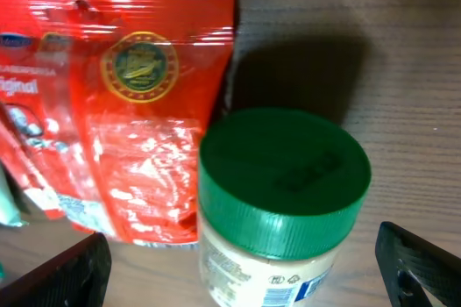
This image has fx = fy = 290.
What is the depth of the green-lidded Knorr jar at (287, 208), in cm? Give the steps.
True size: about 5.6 cm
Opposite edges: (200, 208), (359, 208)
Size in pixels = 359 - 200 = 159 px
Depth = focal length * true size / size in pixels = 290 * 5.6 / 159 = 10.2 cm
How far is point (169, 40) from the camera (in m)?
0.111
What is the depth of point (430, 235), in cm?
17.5
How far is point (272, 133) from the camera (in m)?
0.117
